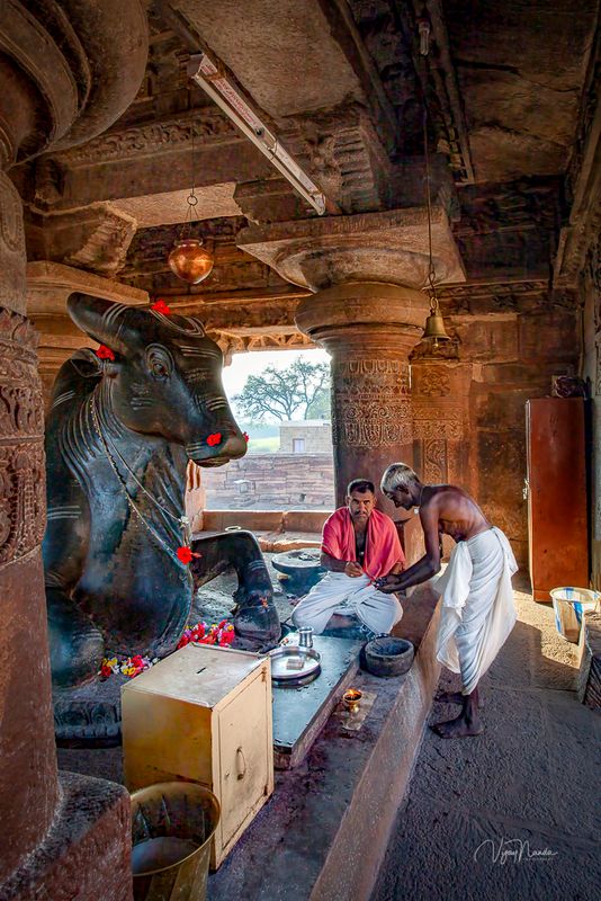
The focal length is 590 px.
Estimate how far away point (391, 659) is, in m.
3.064
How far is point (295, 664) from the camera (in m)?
2.850
